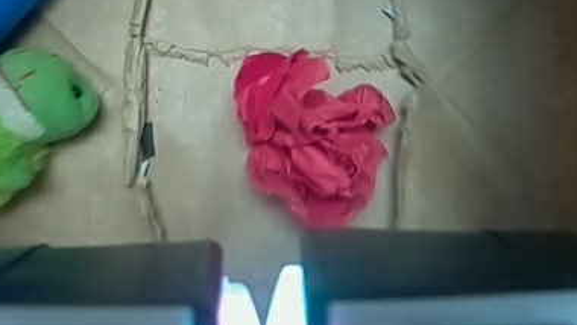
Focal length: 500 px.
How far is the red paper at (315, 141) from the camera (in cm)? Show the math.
Actual span ~ 5.9 cm
Opposite edges: (236, 97), (375, 175)
Span in pixels = sqrt((375 - 236)**2 + (175 - 97)**2) = 159 px
Depth = focal length * actual span / span in pixels = 500 * 5.9 / 159 = 18.6 cm
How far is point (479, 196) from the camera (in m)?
0.194
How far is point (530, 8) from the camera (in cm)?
19.2
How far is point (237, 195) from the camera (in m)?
0.196
